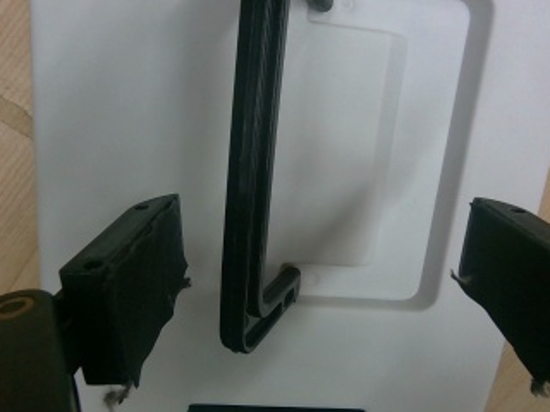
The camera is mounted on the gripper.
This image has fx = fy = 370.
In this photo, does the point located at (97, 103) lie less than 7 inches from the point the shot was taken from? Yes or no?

Yes.

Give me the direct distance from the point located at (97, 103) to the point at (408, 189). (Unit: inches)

4.3

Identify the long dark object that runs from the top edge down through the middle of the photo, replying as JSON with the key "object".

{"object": "black handle"}

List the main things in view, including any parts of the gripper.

black handle, white panel with a recess, two black gripper fingers, wooden surface

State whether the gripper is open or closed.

open

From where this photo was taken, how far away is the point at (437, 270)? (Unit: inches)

5.4

